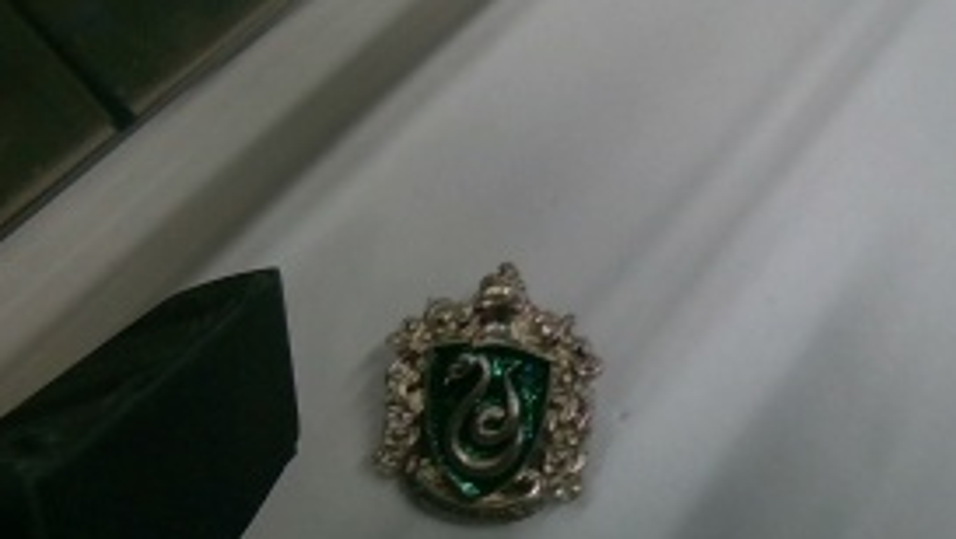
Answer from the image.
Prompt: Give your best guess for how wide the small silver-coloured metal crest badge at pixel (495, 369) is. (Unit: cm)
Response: Best guess: 3.3cm.

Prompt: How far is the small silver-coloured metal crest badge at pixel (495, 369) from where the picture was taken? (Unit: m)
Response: Roughly 0.122m.

